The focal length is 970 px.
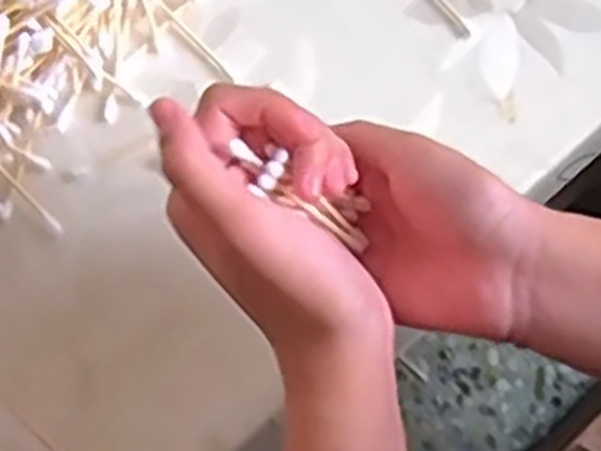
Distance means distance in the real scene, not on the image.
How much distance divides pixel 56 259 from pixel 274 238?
0.190 meters

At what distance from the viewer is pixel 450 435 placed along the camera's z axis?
827 mm

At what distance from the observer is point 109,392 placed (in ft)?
1.488

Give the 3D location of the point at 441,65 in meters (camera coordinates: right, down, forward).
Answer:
(0.071, -0.080, 0.476)

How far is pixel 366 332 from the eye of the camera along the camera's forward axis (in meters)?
0.327

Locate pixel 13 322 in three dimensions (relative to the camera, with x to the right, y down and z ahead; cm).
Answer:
(-12.7, 4.1, 46.1)

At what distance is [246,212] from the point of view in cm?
31.2

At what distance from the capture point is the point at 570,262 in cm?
33.4

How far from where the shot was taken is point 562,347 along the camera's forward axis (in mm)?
338

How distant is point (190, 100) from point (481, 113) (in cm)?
14.5

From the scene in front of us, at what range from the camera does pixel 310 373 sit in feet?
1.067

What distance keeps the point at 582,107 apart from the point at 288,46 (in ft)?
0.497

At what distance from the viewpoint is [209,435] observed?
17.70 inches

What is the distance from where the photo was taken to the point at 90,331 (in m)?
0.463

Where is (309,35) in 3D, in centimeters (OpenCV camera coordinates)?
(0.5, -9.7, 48.9)
